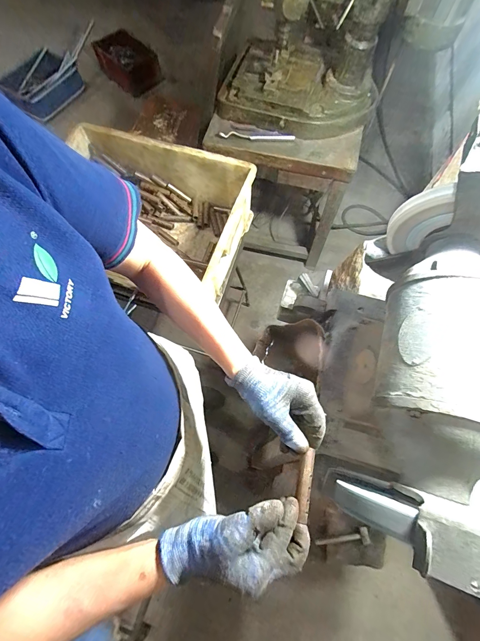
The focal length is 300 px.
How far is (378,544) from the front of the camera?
59.1cm

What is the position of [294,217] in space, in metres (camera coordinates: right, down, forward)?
(0.295, -0.559, 1.649)

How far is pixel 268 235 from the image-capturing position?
1631 millimetres

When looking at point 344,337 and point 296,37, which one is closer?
point 344,337

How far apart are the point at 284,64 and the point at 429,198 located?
0.923m

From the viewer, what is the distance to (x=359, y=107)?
3.227 feet

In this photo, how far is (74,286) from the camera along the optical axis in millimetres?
236

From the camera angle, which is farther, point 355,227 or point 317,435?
point 355,227

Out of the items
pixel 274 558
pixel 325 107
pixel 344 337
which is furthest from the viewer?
pixel 325 107

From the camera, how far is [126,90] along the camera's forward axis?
2.028 m

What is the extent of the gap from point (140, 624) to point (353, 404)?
1.181m

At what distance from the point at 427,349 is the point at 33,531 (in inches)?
16.07

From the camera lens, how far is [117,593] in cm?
27.9

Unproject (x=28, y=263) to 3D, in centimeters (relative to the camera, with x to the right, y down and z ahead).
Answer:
(-14.0, -3.8, 20.1)

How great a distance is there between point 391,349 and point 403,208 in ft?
0.757

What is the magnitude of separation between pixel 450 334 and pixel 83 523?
417 millimetres

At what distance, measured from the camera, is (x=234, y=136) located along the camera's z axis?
0.992m

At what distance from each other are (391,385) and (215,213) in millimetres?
648

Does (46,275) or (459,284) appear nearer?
(46,275)

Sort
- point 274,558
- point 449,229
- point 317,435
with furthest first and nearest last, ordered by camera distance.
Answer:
point 449,229, point 317,435, point 274,558

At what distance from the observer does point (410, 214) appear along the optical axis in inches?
18.42

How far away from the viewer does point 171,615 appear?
106.6cm

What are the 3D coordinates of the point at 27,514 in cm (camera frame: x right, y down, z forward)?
(-14.1, 12.8, 20.1)
